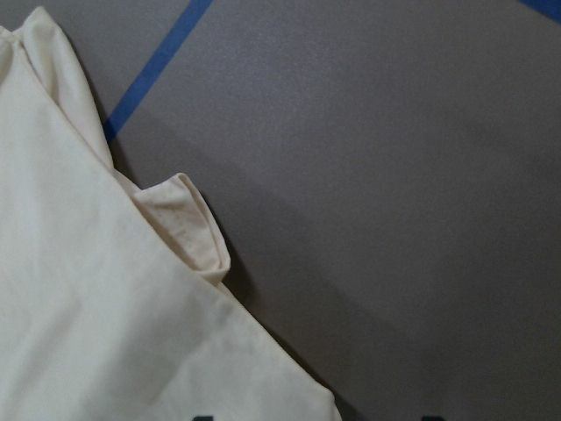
At what distance from the camera does the spot at pixel (266, 311) appear?
Answer:
17.9 cm
Does the gap between the lens and the spot at pixel (160, 370) exceed 24 cm? (Y/N)
Answer:
N
please estimate depth for the spot at pixel (545, 361)
Answer:
15.0 cm
Report the depth value at the spot at pixel (527, 91).
Answer:
15.9 cm
Verify: the spot at pixel (424, 317) has smaller depth from the camera than the spot at pixel (279, 21). (Y/N)
Answer:
Y
What distance is there between the spot at pixel (527, 91) and the spot at pixel (102, 352)?
Answer:
21.2 cm
Camera-to-spot at pixel (102, 352) range?
Answer:
18.5 cm
